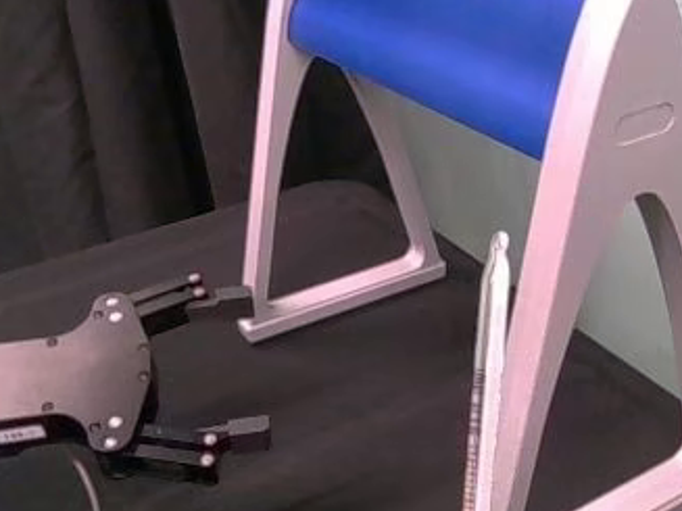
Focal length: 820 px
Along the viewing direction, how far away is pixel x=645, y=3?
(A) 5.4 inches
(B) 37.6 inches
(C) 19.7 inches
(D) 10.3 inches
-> (D) 10.3 inches
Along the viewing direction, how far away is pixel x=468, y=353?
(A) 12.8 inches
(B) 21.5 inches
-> (B) 21.5 inches
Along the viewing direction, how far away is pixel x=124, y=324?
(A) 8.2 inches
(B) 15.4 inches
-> (B) 15.4 inches
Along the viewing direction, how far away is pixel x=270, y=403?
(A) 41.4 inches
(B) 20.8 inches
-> (B) 20.8 inches
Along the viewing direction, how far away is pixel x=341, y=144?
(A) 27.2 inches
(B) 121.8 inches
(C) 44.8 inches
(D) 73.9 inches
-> (C) 44.8 inches
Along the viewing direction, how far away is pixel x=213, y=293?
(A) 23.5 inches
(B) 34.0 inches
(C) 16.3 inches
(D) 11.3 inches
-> (C) 16.3 inches
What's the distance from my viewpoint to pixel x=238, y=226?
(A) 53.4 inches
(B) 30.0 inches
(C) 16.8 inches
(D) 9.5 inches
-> (B) 30.0 inches
